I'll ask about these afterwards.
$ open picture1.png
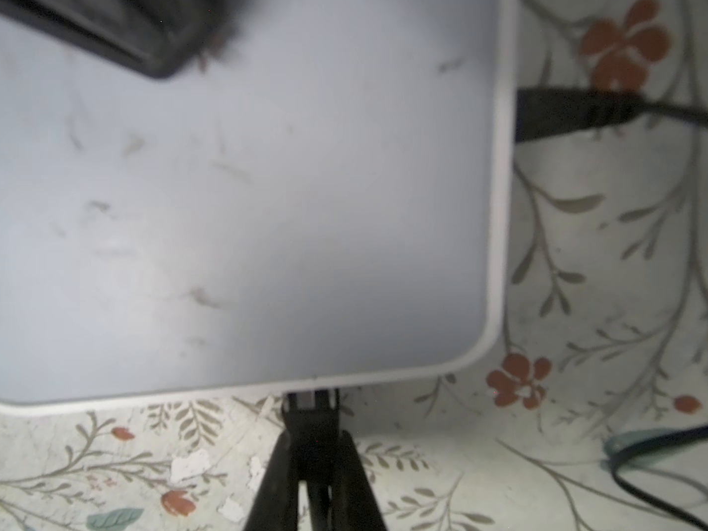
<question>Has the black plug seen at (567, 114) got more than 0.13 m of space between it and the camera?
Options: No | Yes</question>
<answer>No</answer>
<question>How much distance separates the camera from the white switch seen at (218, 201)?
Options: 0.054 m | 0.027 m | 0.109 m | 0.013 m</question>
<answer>0.054 m</answer>
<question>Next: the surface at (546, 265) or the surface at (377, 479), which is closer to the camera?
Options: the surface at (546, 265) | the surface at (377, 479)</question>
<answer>the surface at (546, 265)</answer>
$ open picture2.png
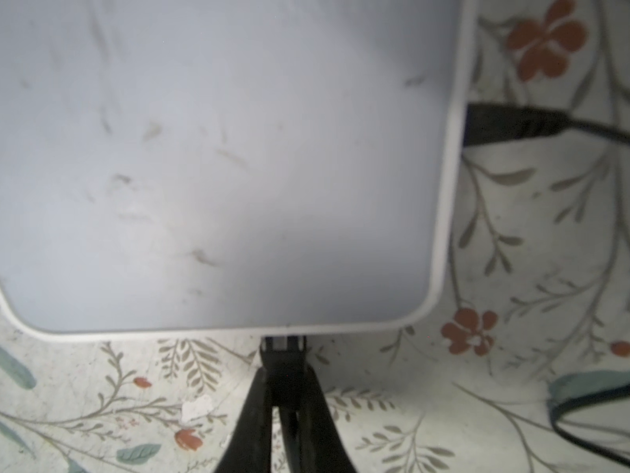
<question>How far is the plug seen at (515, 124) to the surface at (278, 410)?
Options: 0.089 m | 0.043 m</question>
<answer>0.089 m</answer>
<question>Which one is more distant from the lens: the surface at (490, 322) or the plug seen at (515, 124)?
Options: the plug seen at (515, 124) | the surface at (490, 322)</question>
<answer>the surface at (490, 322)</answer>
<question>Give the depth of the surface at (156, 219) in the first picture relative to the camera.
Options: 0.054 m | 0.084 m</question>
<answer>0.054 m</answer>
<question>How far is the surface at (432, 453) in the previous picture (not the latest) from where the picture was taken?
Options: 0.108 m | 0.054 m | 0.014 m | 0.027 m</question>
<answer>0.108 m</answer>
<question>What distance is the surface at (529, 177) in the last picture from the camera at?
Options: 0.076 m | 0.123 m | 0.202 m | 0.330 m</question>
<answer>0.076 m</answer>
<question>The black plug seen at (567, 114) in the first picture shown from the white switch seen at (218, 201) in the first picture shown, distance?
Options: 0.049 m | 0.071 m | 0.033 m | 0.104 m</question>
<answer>0.071 m</answer>
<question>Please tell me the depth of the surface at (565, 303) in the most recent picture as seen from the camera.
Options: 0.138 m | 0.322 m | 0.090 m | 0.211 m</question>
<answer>0.090 m</answer>
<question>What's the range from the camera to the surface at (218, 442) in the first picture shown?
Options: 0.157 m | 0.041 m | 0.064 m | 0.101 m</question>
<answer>0.101 m</answer>
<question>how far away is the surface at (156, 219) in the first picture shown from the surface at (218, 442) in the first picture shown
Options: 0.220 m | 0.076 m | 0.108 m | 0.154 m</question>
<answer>0.076 m</answer>
